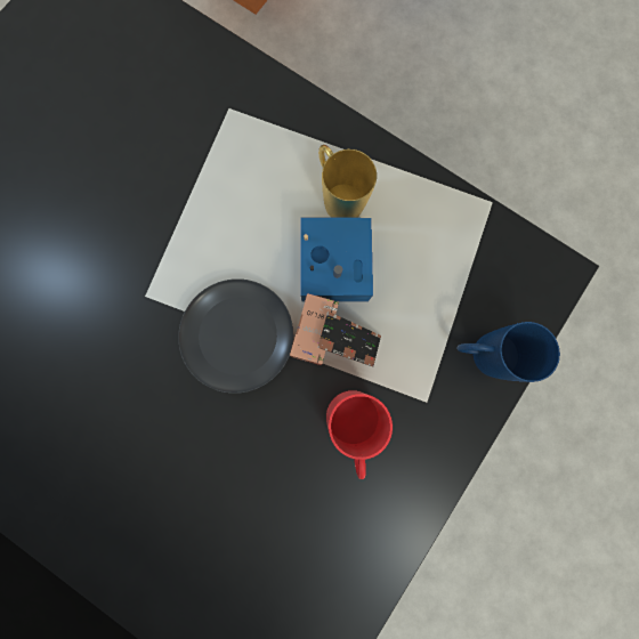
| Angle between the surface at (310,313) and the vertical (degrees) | 90 |
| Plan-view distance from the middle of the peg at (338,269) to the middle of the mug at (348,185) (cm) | 14.3 |
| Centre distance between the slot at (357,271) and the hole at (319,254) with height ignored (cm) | 6.6 |
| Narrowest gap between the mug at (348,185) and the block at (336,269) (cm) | 0.9 |
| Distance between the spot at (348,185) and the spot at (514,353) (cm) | 40.4 |
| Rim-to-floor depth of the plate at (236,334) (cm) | 1.6 |
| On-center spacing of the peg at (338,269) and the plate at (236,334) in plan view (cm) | 18.8 |
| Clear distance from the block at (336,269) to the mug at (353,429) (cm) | 15.0 |
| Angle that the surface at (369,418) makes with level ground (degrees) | 0 |
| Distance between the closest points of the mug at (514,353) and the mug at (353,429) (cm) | 15.0 |
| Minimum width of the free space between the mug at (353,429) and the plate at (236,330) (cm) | 9.6 |
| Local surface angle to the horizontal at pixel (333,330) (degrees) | 45 |
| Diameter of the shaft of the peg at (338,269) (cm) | 1.3 |
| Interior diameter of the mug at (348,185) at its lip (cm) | 8.1 |
